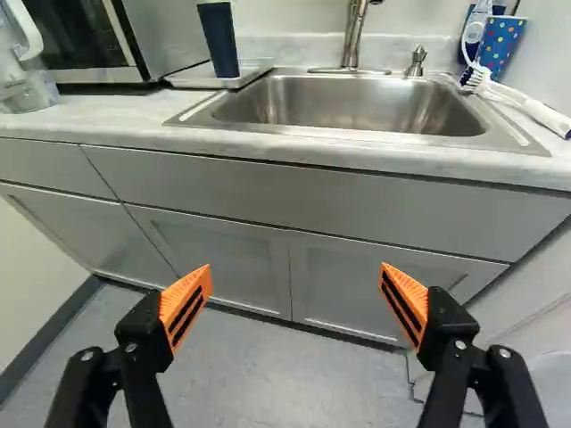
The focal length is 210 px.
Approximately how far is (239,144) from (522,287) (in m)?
0.591

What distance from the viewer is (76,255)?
958mm

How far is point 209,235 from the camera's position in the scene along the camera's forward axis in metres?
0.575

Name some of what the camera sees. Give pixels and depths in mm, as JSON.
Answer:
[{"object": "floor", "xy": [285, 366], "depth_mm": 860}, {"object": "tray", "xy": [189, 78], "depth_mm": 571}, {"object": "cabinet doors", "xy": [227, 259], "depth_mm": 647}, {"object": "microwave", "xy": [170, 37], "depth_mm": 573}, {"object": "small pump", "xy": [417, 62], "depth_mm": 611}, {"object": "dark blue cup", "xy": [219, 40], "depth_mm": 565}]

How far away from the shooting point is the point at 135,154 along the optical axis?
419 millimetres

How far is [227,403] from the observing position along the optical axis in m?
0.776

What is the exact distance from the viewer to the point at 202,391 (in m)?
0.799

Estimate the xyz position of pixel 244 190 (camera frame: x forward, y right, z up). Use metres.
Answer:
(0.425, -0.100, 0.062)

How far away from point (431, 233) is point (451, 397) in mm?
375

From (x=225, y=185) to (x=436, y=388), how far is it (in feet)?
1.369

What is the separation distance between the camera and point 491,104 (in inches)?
17.18

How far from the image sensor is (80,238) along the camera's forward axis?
801 mm

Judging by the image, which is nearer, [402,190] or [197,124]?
[402,190]

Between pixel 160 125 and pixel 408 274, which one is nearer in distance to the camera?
pixel 160 125

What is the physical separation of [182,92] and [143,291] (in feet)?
3.256

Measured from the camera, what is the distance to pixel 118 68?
1.667ft

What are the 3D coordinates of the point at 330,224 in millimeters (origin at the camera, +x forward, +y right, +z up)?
(440, 74, -5)

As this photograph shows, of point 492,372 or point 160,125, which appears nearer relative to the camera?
point 492,372
